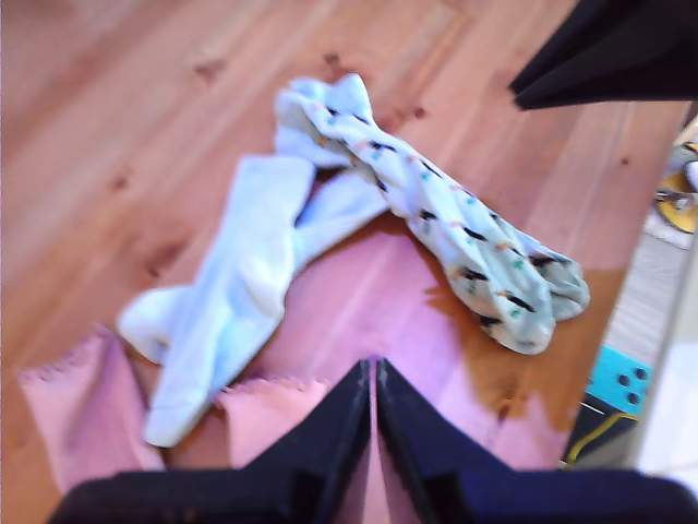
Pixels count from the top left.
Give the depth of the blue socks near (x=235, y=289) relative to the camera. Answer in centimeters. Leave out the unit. 34.2
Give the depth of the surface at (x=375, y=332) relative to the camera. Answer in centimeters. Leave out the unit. 37.1
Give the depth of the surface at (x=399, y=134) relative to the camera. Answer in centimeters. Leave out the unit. 45.7
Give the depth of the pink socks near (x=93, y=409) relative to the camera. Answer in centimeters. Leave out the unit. 33.2
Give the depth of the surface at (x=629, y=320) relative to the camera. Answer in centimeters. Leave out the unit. 118.9
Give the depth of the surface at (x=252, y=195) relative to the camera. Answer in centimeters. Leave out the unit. 40.1
